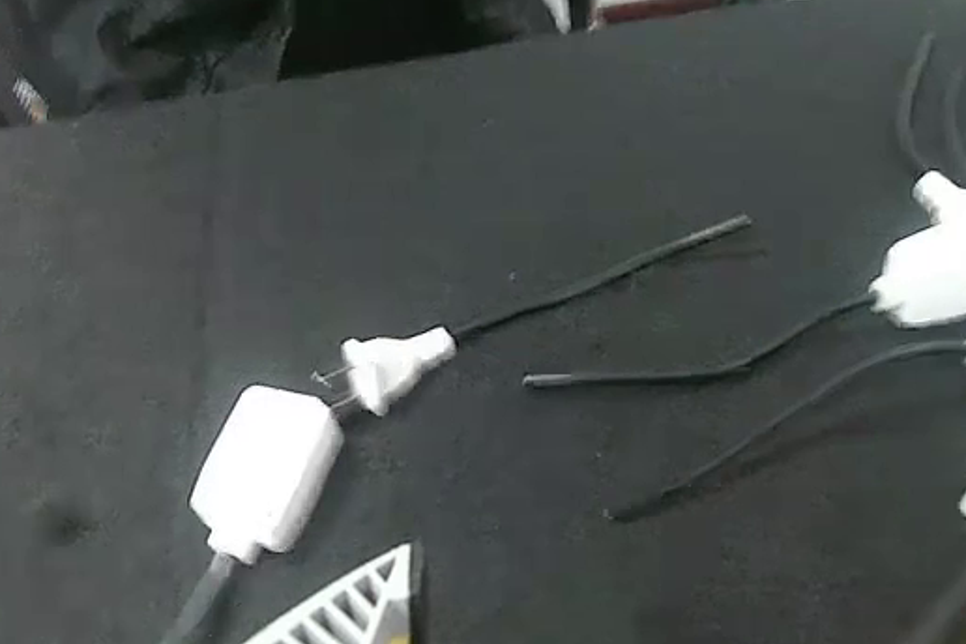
A grasp on the plug located at x=276, y=450 requires a jaw opening of about 4.2 cm.
The plug located at x=276, y=450 has a depth from the camera of 28.9 cm.
The physical length of the plug located at x=276, y=450 comes to roughly 6.1 cm.
